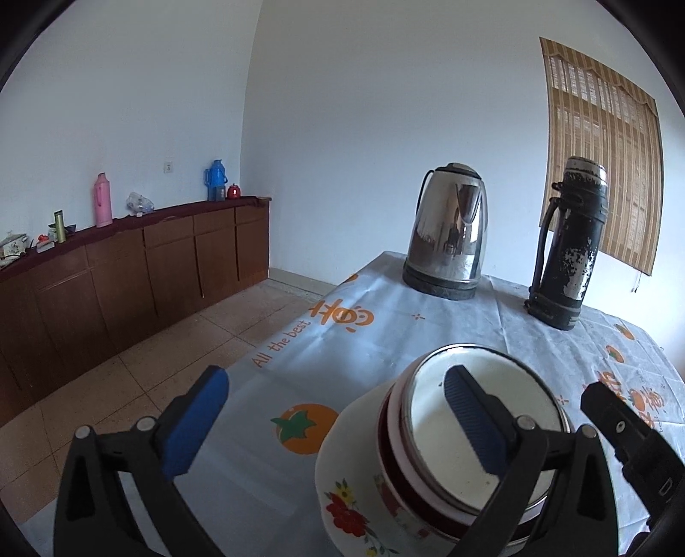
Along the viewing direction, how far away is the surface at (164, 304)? 154 centimetres
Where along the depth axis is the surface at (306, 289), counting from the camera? 237 centimetres
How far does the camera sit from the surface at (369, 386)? 24 centimetres
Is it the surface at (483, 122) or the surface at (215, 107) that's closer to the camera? the surface at (483, 122)
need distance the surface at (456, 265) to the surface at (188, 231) 171 centimetres
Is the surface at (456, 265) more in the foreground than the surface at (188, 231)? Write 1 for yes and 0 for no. 1
